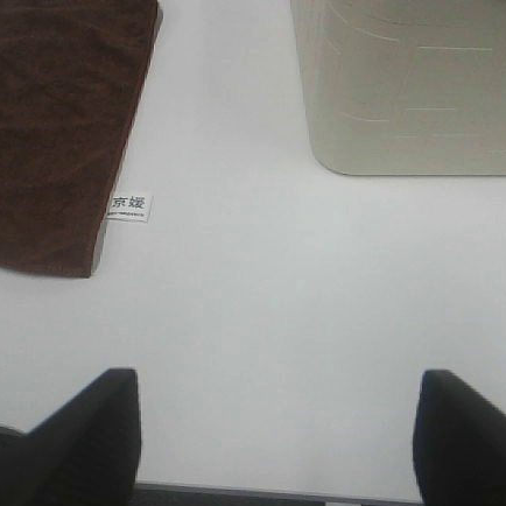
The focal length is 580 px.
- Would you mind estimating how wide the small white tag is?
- Approximately 1.2 in.
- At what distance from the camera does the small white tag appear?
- Approximately 17.4 in.
